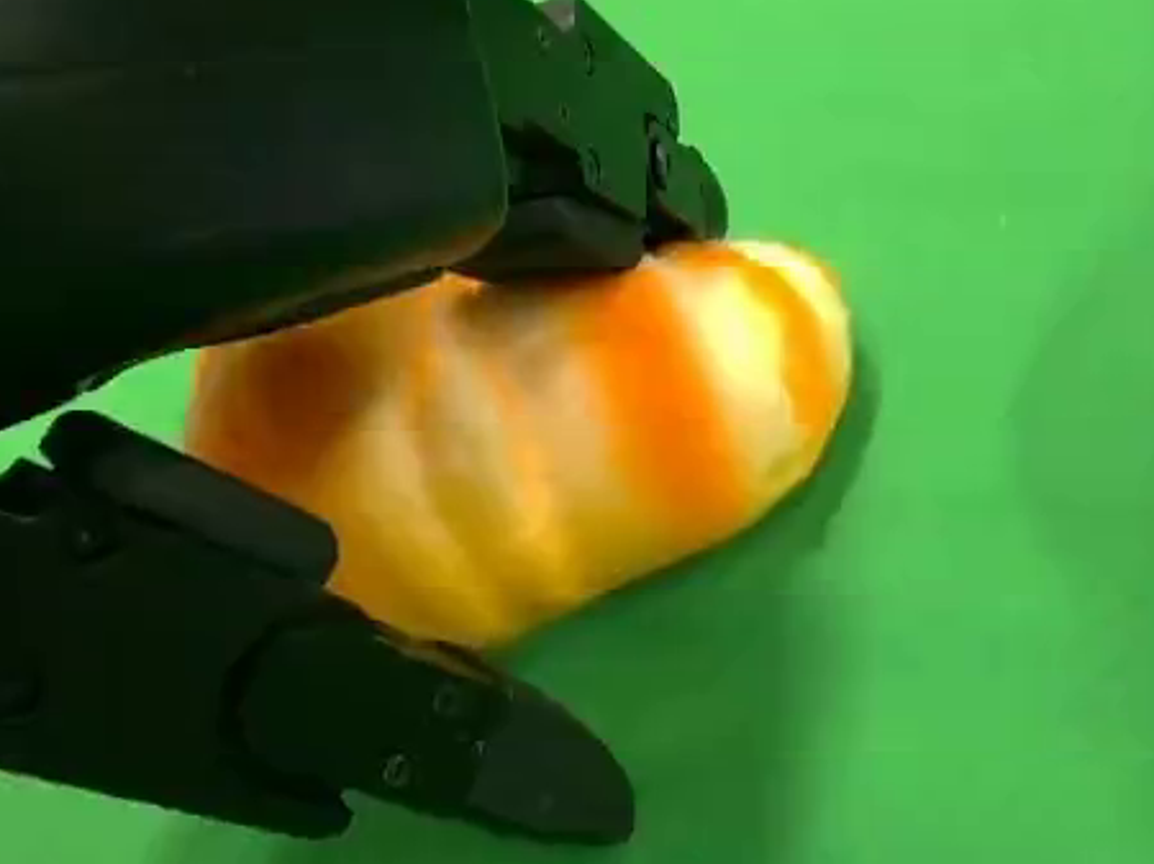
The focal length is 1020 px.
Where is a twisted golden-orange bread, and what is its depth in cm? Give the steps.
Position in the image: (521, 449)
Endpoints: (490, 287), (584, 601)
Size in pixels = sqrt((584 - 490)^2 + (601 - 287)^2) = 328 px
Real size: about 4.2 cm
Distance from the camera = focal length * real size / size in pixels = 1020 * 4.2 / 328 = 13.1 cm
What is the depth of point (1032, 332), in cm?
15.0
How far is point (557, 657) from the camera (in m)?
0.142
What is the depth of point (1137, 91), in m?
0.182
